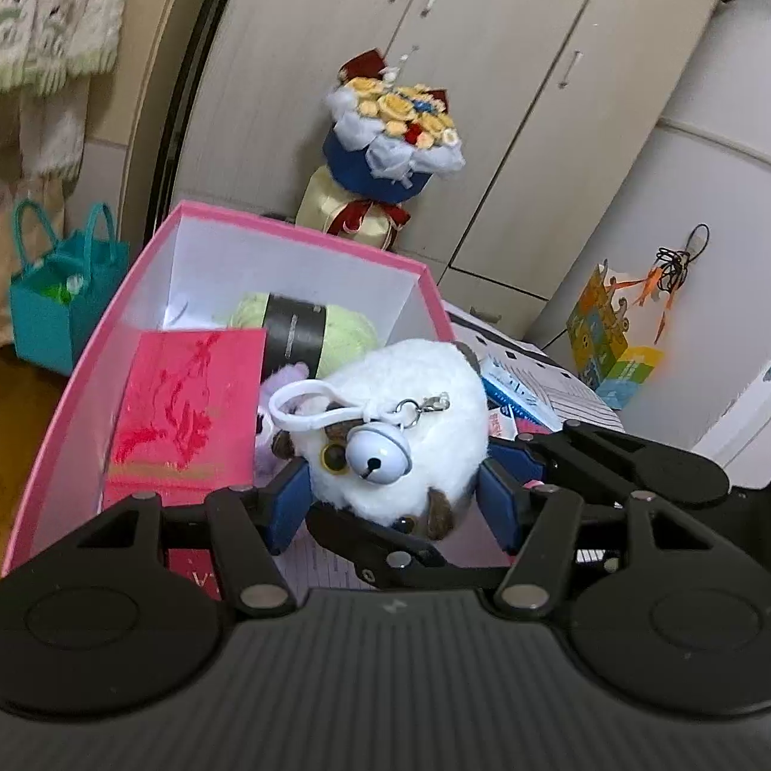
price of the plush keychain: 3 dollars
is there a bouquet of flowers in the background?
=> yes, there's a bouquet with yellow flowers in front of the cabinets.
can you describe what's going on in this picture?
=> a black gripper with blue pads is holding a white and brown plush toy over an open box with pink edges. inside the box there's a pink-red card or envelope and a ball of light green yarn, among other things. behind it are pale cabinets, a bouquet of flowers and a couple of small bags.
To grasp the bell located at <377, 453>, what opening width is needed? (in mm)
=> 20 mm.
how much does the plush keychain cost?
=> it costs 3 dollars.
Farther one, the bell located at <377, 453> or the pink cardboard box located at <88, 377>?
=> The pink cardboard box.
